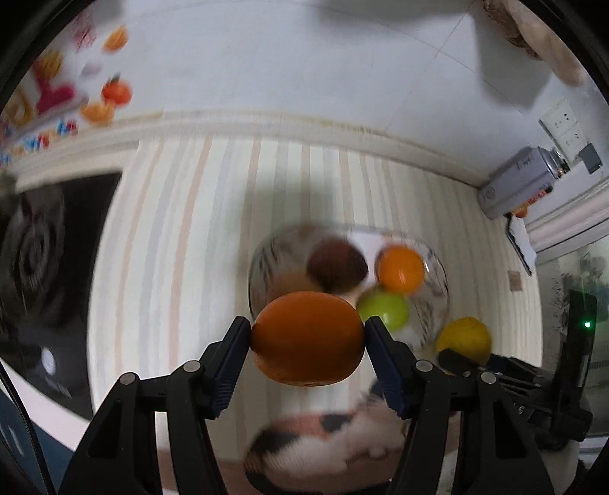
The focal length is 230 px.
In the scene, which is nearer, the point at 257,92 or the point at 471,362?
the point at 471,362

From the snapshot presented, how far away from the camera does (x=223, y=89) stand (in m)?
0.25

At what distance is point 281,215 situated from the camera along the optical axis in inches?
12.47

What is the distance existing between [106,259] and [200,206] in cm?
16.7

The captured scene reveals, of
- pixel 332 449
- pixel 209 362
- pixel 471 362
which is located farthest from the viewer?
pixel 332 449

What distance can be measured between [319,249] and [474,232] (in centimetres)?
36.8

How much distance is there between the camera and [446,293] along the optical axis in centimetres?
30.1

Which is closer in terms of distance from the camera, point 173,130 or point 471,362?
point 471,362

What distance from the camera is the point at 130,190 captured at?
28.1 cm

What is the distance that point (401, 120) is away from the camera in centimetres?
31.0

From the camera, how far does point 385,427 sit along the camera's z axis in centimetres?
25.5

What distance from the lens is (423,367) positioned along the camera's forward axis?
6.9 cm

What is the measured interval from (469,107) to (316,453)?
0.56 m

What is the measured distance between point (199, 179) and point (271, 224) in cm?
13.3

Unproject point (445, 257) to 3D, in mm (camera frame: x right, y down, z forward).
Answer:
(243, -2, 354)

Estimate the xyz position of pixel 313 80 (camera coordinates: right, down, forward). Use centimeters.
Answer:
(0.9, -24.1, 24.8)

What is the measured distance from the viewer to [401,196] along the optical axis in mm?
370

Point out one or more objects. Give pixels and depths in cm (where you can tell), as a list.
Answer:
- grey spray can (522, 183)
- green fruit (385, 308): 24.8 cm
- black stove (46, 267)
- patterned plate (438, 274): 31.2 cm
